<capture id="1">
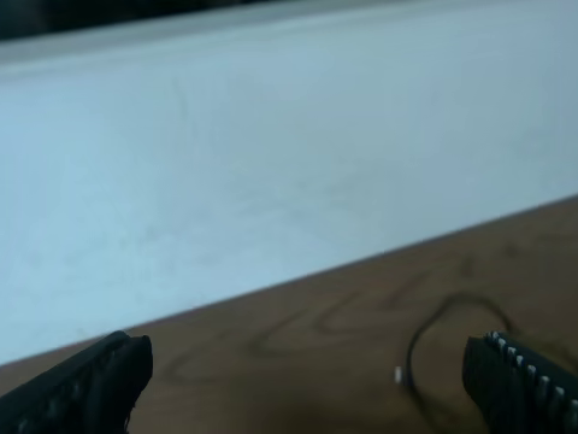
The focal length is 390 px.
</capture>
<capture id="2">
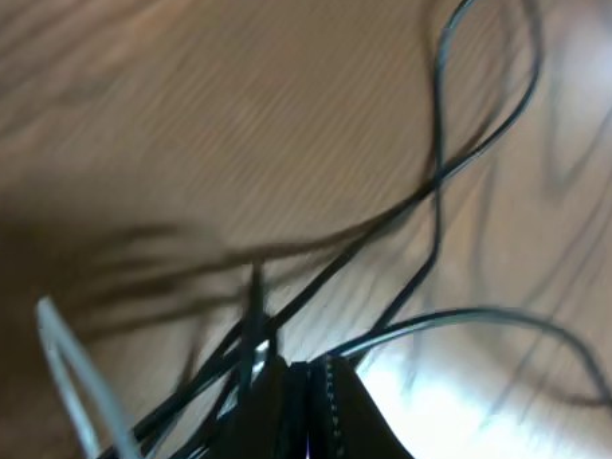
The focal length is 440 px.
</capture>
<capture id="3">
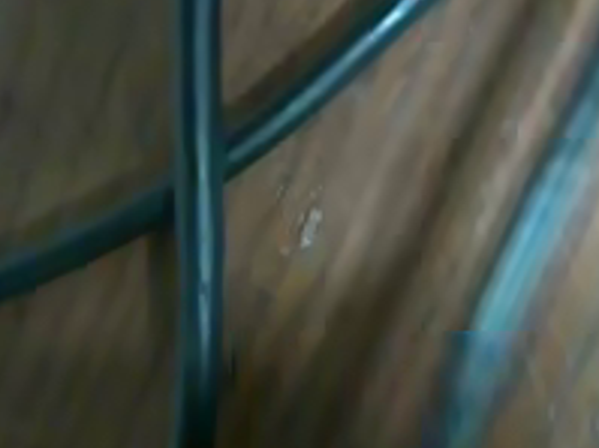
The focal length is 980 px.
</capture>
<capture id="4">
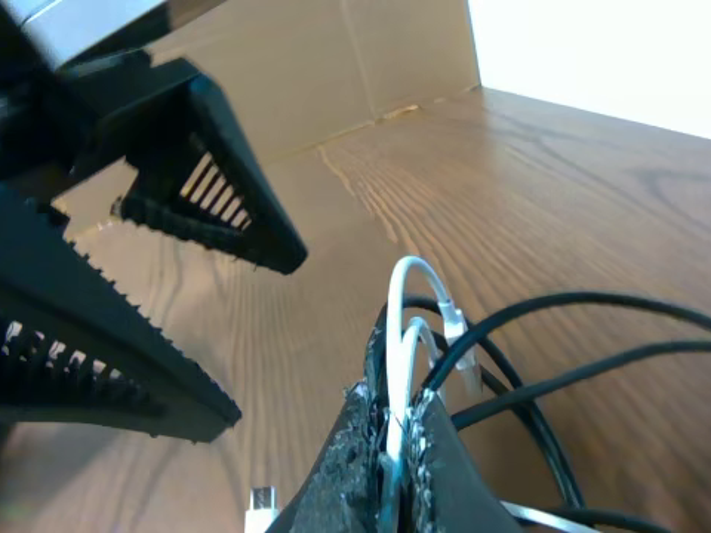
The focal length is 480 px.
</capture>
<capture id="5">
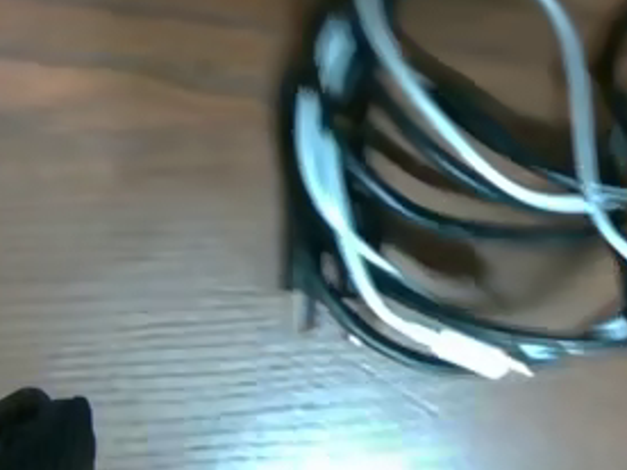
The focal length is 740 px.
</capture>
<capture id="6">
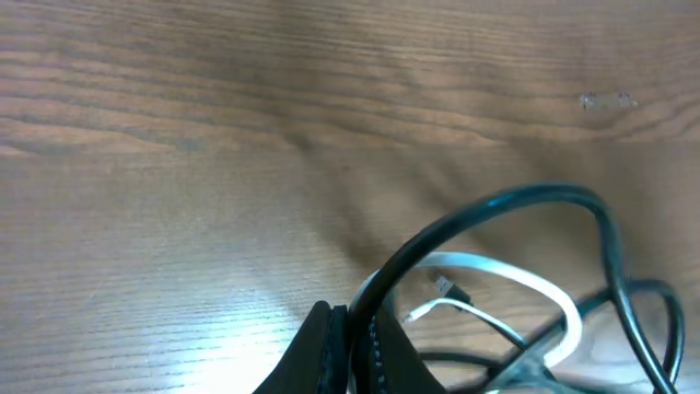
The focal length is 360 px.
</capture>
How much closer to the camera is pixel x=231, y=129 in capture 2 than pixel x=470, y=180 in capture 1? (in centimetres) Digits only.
40
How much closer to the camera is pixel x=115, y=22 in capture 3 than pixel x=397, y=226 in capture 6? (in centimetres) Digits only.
19
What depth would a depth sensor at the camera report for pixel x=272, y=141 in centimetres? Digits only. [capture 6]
28
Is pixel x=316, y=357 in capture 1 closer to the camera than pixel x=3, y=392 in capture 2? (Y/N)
N
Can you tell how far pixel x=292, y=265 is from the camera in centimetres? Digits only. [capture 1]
60
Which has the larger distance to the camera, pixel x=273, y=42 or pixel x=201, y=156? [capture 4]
pixel x=273, y=42
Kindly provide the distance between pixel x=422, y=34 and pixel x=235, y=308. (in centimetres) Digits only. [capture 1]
45
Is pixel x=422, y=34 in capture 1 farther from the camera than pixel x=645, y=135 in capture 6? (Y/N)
Y
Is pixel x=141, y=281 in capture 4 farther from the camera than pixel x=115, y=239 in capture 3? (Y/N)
Y
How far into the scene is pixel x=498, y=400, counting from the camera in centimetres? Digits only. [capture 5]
21
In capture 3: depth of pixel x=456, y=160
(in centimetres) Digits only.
10
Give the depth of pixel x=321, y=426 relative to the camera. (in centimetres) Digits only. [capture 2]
7
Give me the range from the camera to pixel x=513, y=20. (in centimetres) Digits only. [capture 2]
28
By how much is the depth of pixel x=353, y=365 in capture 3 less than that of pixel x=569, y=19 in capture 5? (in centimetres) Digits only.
10
